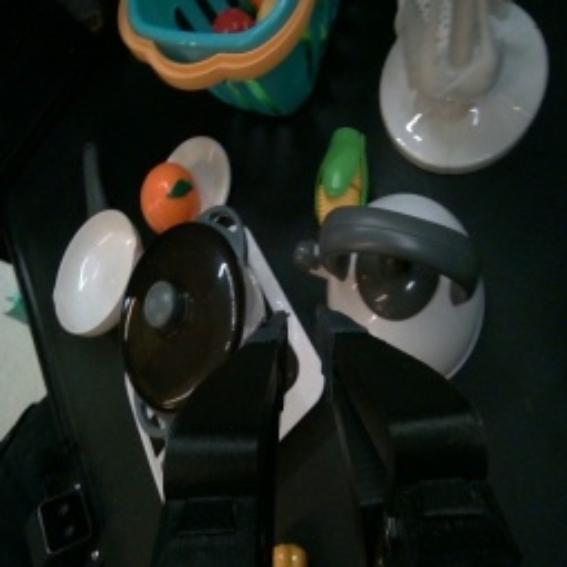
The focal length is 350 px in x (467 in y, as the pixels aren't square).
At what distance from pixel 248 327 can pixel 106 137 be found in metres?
0.383

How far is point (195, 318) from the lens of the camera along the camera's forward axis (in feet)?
0.855

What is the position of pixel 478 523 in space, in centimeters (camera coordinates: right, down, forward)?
(3.7, 3.4, 6.6)

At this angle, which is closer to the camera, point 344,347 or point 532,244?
point 344,347

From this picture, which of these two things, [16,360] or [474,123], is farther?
[16,360]

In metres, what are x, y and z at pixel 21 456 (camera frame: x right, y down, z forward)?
(-0.295, 0.146, 0.392)

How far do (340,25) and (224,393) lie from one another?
0.394 m

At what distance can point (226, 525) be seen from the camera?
0.068 meters

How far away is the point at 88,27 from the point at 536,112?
1.977 ft

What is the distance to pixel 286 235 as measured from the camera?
36.1 cm

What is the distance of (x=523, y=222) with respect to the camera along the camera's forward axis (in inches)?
11.11

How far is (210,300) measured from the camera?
260mm

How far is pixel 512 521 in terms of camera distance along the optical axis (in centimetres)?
24.5

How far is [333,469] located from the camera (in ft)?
0.979

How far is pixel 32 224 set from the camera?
533 millimetres

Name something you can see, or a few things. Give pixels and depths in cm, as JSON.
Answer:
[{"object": "white stand", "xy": [469, 79], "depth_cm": 25.5}, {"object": "pot lid", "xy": [190, 311], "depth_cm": 26.3}, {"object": "white bowl", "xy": [97, 271], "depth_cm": 43.9}, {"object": "small plate", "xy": [213, 170], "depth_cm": 40.5}, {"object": "white kettle", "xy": [402, 284], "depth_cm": 23.3}]

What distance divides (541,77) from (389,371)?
312 mm

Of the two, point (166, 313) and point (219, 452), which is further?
point (166, 313)
